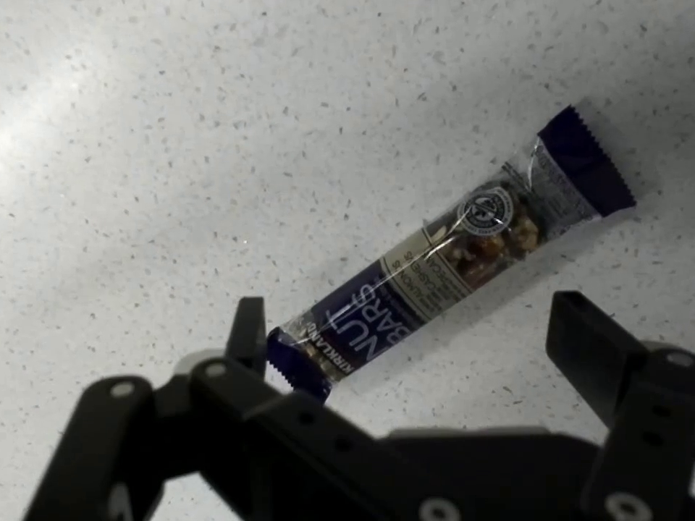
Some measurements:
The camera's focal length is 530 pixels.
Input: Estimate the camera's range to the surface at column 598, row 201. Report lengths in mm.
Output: 207
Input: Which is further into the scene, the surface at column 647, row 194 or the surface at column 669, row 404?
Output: surface at column 647, row 194
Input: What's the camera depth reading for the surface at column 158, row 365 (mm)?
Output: 267
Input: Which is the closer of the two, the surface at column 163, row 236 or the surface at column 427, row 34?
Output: surface at column 427, row 34
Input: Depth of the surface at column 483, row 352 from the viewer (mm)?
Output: 250
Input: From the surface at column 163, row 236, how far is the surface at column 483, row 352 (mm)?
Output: 157
